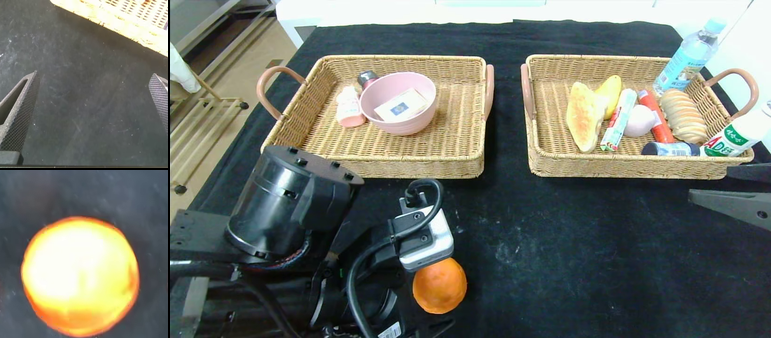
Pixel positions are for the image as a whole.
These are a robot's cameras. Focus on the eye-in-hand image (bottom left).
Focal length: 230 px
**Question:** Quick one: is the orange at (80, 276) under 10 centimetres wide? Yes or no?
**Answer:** yes

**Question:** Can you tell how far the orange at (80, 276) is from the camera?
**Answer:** approximately 110 millimetres

